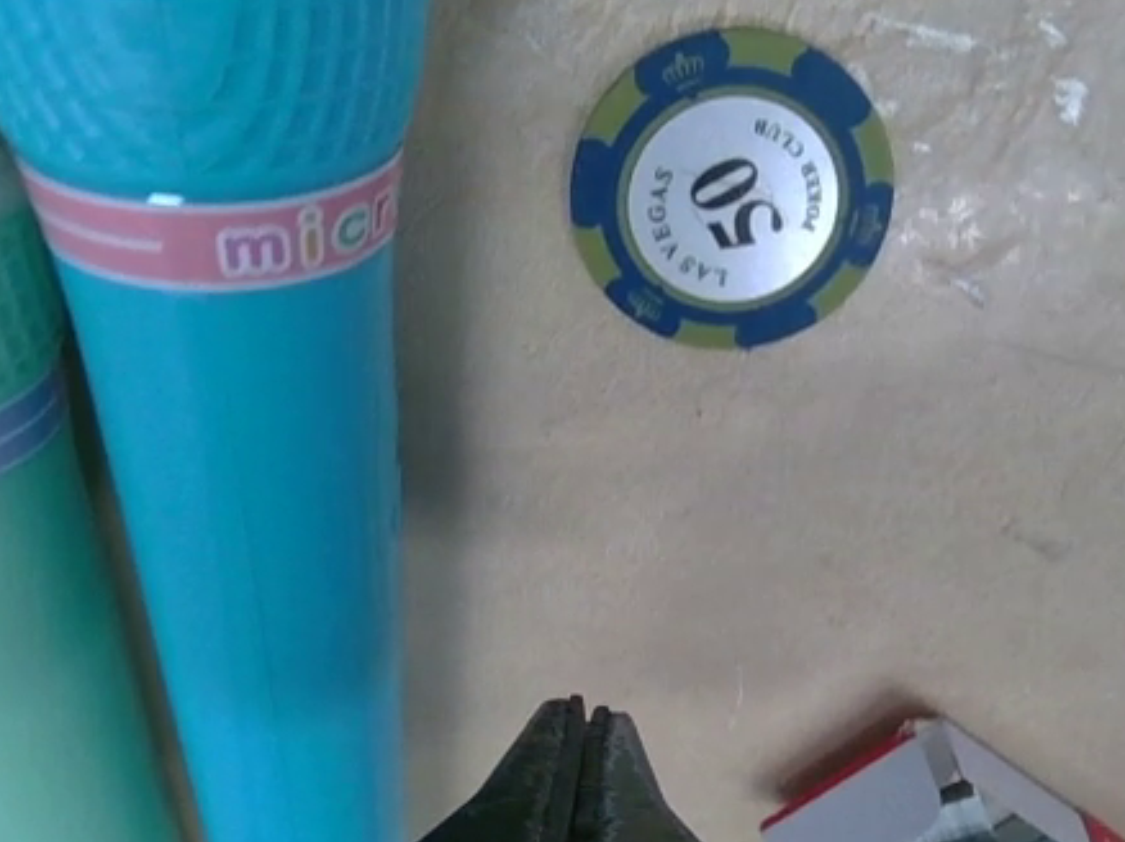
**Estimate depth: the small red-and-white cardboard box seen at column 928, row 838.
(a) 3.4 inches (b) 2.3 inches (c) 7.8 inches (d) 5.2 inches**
c

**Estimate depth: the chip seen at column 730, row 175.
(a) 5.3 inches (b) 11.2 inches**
a

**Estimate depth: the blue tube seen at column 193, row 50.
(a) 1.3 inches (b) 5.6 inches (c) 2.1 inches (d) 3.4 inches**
d

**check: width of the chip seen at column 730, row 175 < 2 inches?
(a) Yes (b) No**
a

